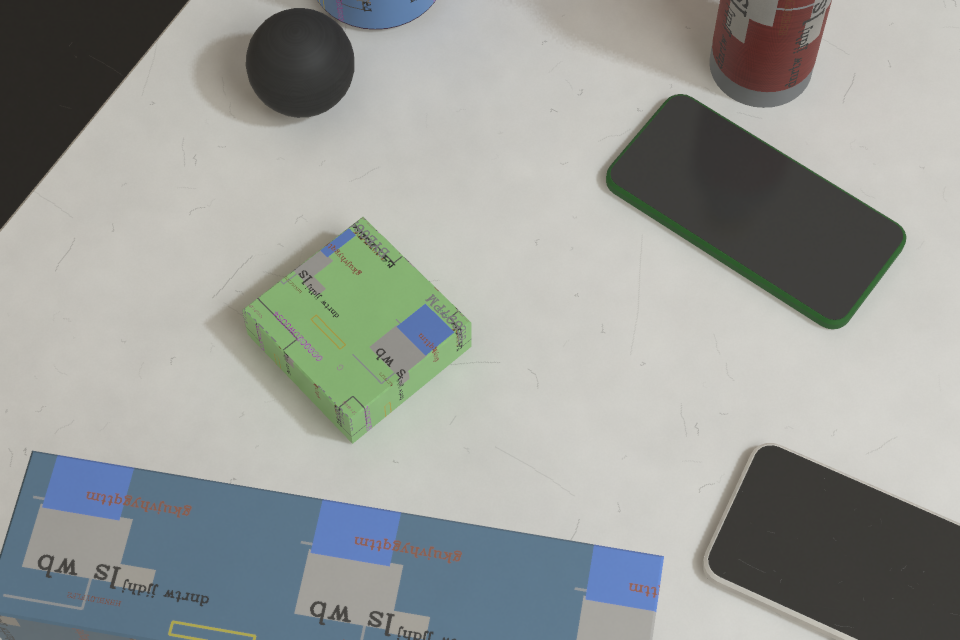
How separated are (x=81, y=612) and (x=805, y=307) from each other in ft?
1.609

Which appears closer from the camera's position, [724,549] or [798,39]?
[724,549]

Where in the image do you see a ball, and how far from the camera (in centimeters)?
[300,62], 98.2 centimeters

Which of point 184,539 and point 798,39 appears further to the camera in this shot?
point 798,39

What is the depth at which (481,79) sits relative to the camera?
1040 mm

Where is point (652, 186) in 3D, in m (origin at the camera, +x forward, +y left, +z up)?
(1.000, -0.089, 0.069)

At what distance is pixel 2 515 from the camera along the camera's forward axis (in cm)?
92.6

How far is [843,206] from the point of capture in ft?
3.262

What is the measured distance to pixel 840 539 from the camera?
912mm

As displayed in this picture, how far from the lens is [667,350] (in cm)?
96.6

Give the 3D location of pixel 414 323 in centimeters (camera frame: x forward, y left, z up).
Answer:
(94.1, 3.2, -0.2)

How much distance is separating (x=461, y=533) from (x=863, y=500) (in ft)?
1.252

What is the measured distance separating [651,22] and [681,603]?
1.087 ft

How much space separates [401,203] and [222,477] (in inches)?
6.88

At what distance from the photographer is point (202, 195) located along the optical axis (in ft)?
3.304

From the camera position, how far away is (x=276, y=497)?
1.952ft

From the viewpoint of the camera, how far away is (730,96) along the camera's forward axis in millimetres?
1033

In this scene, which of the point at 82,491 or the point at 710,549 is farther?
the point at 710,549
